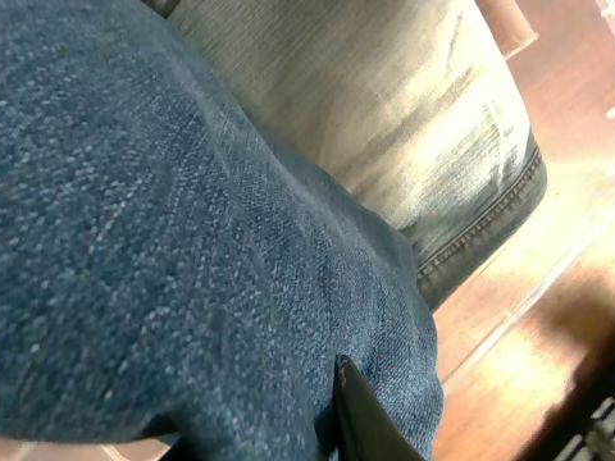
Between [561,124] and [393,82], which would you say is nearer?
[393,82]

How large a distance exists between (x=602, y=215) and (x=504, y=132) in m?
0.069

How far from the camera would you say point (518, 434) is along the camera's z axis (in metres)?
0.366

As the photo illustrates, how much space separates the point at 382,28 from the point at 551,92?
186 mm

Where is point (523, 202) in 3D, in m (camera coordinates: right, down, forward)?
(0.132, -0.017, 0.258)

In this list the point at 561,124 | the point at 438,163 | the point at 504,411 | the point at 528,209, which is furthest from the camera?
the point at 504,411

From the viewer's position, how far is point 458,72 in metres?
0.224

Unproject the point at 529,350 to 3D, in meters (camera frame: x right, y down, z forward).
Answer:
(0.197, 0.106, 0.371)

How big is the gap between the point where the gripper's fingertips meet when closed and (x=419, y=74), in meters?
0.179

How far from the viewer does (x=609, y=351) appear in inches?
15.69

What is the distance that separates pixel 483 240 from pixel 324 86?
5.21 inches

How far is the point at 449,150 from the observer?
9.21 inches

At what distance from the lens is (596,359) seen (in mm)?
394

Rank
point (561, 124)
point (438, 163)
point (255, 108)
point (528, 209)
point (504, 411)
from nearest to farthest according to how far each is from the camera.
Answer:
1. point (255, 108)
2. point (438, 163)
3. point (528, 209)
4. point (561, 124)
5. point (504, 411)

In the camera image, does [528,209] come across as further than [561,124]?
No

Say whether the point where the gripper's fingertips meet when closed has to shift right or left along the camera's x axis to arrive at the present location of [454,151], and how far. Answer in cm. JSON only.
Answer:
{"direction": "right", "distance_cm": 8.6}

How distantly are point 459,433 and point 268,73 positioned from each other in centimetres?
32.2

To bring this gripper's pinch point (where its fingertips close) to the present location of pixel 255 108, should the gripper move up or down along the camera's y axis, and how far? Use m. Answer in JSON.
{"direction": "up", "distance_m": 0.094}

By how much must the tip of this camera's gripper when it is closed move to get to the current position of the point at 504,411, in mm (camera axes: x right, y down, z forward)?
(174, 123, 267)

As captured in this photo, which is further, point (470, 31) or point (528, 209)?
point (528, 209)

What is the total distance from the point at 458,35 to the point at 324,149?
93mm

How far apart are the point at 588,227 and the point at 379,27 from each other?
0.153 meters

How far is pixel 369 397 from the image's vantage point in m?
0.073

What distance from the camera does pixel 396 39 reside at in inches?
8.28

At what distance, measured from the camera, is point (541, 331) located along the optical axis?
0.375 meters

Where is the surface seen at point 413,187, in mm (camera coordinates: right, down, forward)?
(59, -24, 233)

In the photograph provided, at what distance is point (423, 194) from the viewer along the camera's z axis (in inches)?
9.30
